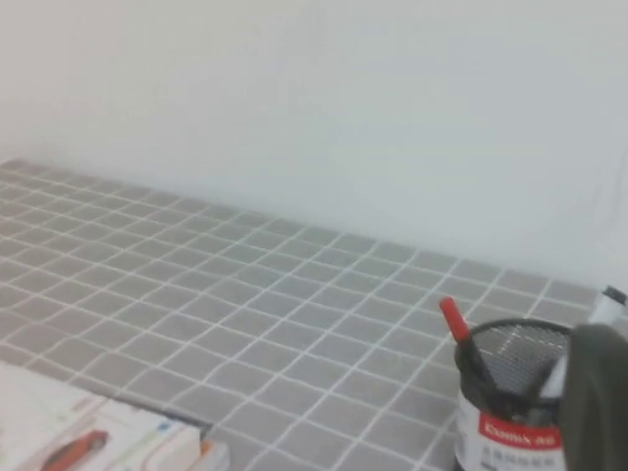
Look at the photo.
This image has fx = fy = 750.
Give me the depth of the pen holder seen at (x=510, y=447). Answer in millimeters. About 432 mm.
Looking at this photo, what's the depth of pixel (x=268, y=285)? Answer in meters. About 0.77 m.
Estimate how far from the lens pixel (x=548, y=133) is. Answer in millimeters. About 712 mm.
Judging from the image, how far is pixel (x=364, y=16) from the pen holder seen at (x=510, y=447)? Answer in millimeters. About 481 mm.
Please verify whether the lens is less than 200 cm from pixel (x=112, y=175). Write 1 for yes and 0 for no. 1
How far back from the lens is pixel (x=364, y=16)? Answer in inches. About 30 in.
